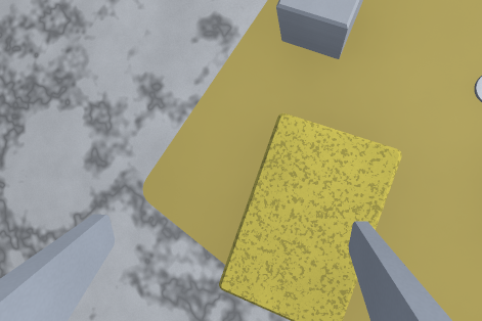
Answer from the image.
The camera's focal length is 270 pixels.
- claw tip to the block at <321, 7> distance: 0.117 meters
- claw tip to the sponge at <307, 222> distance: 0.066 meters
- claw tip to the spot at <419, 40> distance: 0.161 meters
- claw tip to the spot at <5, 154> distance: 0.221 meters
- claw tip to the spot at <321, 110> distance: 0.110 meters
